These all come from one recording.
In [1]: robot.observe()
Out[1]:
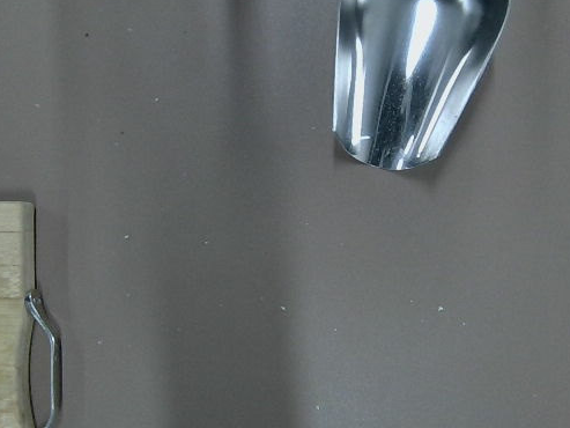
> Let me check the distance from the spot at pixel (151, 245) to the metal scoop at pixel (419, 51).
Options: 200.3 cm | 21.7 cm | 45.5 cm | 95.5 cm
21.7 cm
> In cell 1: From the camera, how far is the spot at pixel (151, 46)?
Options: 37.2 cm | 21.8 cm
37.2 cm
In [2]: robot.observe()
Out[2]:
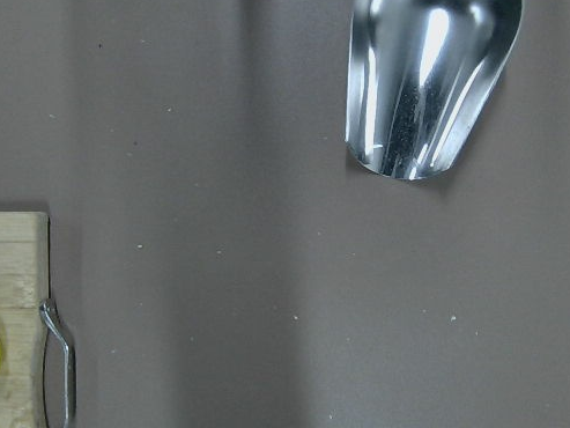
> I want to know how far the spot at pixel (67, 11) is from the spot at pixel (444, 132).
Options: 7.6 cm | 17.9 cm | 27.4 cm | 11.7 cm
27.4 cm
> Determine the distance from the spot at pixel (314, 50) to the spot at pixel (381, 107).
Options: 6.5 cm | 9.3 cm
6.5 cm
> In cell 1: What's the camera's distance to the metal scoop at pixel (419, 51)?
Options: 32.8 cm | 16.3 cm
32.8 cm
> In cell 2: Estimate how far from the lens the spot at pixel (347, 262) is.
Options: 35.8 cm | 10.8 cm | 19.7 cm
35.8 cm
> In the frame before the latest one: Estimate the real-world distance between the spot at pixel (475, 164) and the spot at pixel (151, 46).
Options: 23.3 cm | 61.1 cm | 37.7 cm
23.3 cm
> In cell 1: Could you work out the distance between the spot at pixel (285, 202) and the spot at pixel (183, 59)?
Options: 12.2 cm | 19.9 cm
12.2 cm
